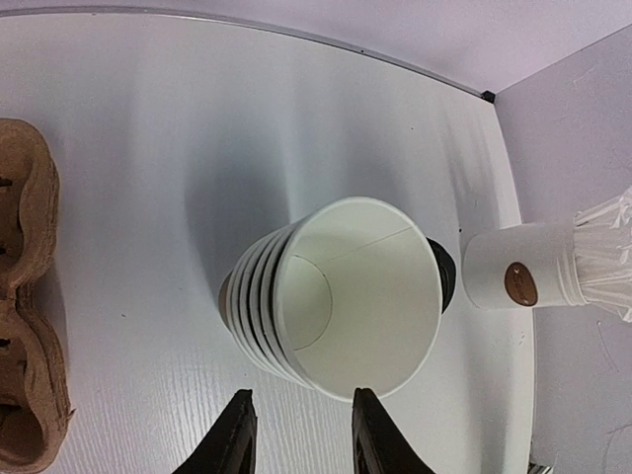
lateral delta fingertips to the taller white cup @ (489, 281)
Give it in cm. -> Should be 21.8 centimetres to the right.
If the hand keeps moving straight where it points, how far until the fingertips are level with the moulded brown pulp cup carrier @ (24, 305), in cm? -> About 5.2 centimetres along the axis.
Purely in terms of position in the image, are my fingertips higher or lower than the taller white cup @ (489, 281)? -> In the image, the fingertips appear lower than the taller white cup @ (489, 281).
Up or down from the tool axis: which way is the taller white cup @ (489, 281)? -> It's down.
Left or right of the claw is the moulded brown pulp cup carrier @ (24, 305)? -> Easy: left.
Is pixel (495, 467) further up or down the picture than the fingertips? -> Pixel (495, 467) is further down in the picture.
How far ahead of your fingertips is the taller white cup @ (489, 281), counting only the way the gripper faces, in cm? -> 23.7 centimetres forward.
